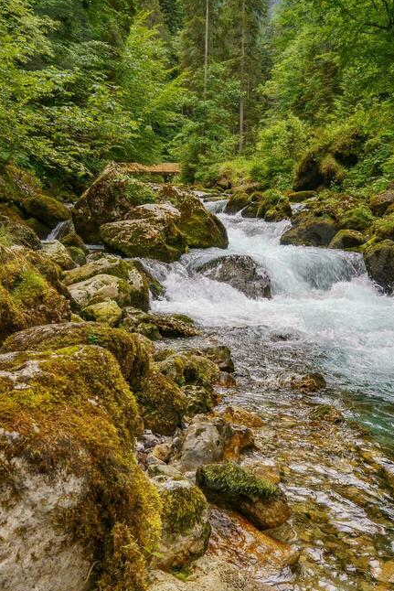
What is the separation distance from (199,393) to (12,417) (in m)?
3.53

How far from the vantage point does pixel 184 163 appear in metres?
30.3

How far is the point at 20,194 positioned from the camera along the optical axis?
1165cm

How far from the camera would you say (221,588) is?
2239mm

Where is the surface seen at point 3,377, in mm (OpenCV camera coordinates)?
(-885, 369, 2059)

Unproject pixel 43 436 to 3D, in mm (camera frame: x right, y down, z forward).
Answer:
(-606, 556, 1787)

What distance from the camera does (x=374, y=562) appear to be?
3043 millimetres

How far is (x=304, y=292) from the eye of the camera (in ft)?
38.0

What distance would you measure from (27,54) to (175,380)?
7.14 m

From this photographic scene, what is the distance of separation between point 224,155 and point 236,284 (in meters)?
21.1

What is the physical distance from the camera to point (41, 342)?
11.0ft

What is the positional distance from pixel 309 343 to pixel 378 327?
1.87m

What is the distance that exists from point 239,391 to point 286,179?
18.0m

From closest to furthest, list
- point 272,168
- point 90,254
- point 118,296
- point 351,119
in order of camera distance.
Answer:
point 118,296 → point 90,254 → point 351,119 → point 272,168

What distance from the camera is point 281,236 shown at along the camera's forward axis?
1523 cm

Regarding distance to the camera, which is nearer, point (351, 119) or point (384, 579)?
point (384, 579)

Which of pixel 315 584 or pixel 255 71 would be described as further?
pixel 255 71

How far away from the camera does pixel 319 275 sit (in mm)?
12035

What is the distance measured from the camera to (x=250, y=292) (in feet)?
36.4

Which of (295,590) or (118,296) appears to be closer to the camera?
(295,590)

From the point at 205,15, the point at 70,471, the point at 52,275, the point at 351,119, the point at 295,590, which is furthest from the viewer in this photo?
the point at 205,15

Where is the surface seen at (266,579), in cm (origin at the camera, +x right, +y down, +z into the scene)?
(45, 179, 282)

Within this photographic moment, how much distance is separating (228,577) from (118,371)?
4.00 ft
